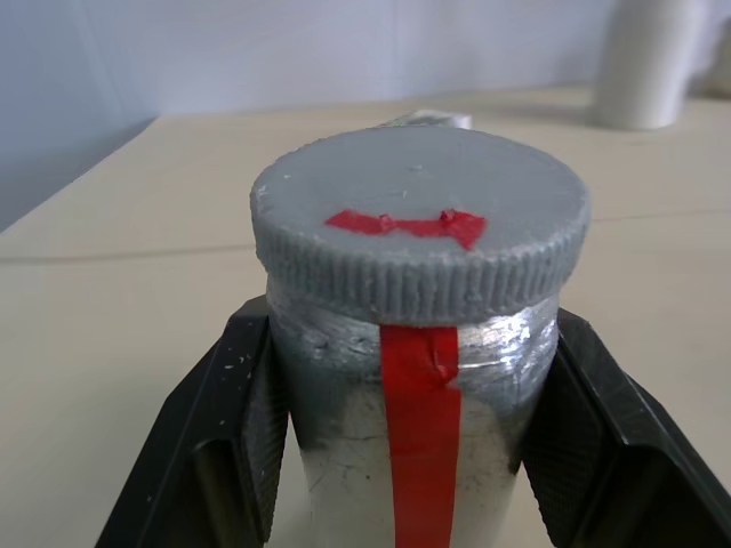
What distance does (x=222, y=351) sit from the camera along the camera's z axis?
0.069 metres

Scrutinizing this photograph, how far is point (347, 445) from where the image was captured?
0.218ft

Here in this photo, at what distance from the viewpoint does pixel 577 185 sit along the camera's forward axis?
6.6 cm

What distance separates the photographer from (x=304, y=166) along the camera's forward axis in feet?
0.236

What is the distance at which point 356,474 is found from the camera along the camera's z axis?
0.069 metres

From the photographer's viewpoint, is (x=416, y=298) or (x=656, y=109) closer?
(x=416, y=298)

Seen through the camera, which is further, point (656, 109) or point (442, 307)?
point (656, 109)

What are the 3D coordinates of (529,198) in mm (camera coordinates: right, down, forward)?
(23, -11, 63)

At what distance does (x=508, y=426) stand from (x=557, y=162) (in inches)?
1.66

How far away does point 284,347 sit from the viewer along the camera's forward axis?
6.7 cm

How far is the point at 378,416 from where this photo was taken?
0.202ft

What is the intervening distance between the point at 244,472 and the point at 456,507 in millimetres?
34

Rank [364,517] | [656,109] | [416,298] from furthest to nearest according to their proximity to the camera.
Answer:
1. [656,109]
2. [364,517]
3. [416,298]

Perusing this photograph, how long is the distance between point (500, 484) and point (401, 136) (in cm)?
6.2

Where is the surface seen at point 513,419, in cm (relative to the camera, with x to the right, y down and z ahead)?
(2.1, 2.1, 6.5)

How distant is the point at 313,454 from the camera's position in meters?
0.074

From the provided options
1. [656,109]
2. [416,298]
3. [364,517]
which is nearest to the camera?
[416,298]

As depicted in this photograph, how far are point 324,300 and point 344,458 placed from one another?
2.8cm

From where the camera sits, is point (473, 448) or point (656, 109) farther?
point (656, 109)

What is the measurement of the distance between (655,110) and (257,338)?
1.538 feet

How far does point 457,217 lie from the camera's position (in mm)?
59

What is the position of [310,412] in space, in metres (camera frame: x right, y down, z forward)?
(-0.008, 0.021, 0.069)
